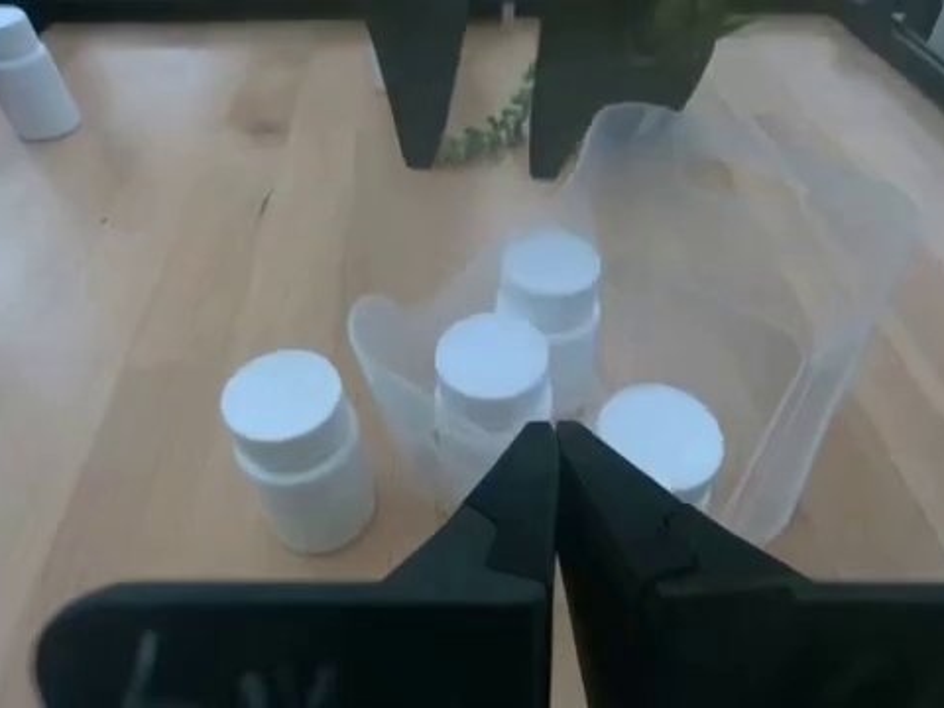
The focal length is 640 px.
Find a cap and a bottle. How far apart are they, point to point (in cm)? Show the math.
Cap: at (657, 425), depth ≈ 18.3 cm
Bottle: at (290, 415), depth ≈ 19.0 cm
Offset in the image plane ≈ 10.7 cm
Depth offset = 19.0 - 18.3 = 0.7 cm
Distance = √(offset in the image plane² + depth offset²) = √(10.7² + 0.7²) = 10.7 cm
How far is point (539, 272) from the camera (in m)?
0.230
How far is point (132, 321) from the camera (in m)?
0.309
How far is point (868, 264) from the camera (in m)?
0.350
